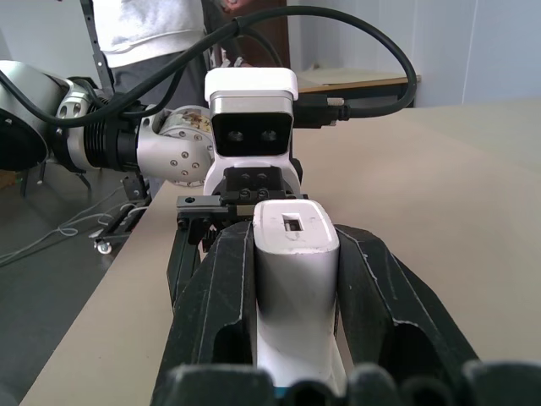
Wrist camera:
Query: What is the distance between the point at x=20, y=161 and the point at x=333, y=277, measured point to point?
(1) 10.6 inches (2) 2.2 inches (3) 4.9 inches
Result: 1
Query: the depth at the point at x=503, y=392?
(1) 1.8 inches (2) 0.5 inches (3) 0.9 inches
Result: 1
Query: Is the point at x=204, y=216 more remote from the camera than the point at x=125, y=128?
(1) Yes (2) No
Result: 2
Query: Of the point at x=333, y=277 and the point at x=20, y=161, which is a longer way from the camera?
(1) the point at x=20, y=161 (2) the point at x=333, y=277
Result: 1
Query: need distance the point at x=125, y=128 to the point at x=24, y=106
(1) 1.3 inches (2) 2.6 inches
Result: 2
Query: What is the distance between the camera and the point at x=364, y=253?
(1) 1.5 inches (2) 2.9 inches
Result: 2
